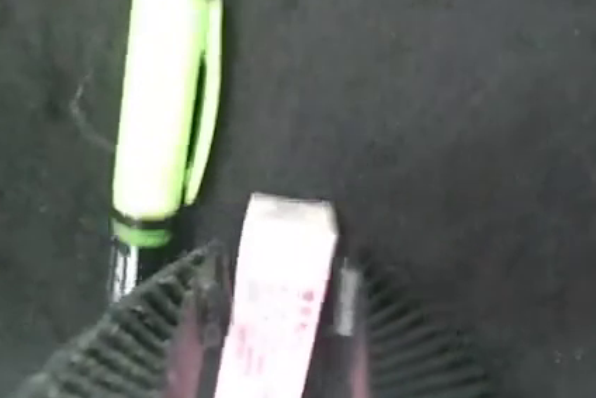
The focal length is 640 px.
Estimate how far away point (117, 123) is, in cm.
12.0
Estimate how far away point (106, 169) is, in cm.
12.4
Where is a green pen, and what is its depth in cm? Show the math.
Pixel: (162, 106)
Opposite edges: (118, 126), (212, 136)
Size in the image = sqrt((212 - 118)^2 + (136 - 126)^2) = 95 px
Physical size ≈ 1.7 cm
Depth = focal length * physical size / size in the image = 640 * 1.7 / 95 = 11.5 cm
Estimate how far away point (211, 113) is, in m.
0.11
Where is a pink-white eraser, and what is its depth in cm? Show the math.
Pixel: (266, 345)
Opposite edges: (224, 339), (313, 354)
Size in the image = sqrt((313 - 224)^2 + (354 - 339)^2) = 90 px
Physical size ≈ 1.7 cm
Depth = focal length * physical size / size in the image = 640 * 1.7 / 90 = 12.1 cm
